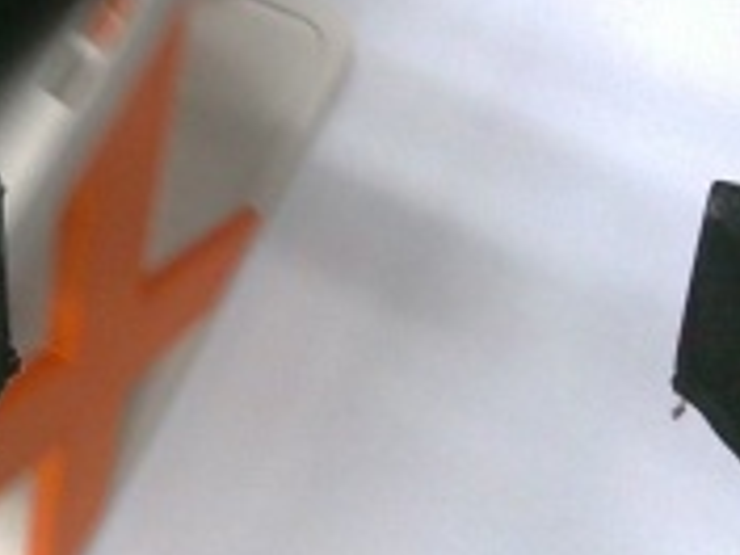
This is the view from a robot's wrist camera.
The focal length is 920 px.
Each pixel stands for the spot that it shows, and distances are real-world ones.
> Please estimate how far the point at 317,531 lies from the point at 94,304.
About 13.2 centimeters
> Estimate the real-world distance between the point at 636,380 and the point at 245,212.
About 13.8 centimeters
> From the camera, how far is the point at 94,304?
About 19.6 centimeters
> Give the depth of the point at 103,27 relative to the camera.
About 14.6 centimeters
> What's the camera depth reading for the point at 632,258?
About 32.1 centimeters
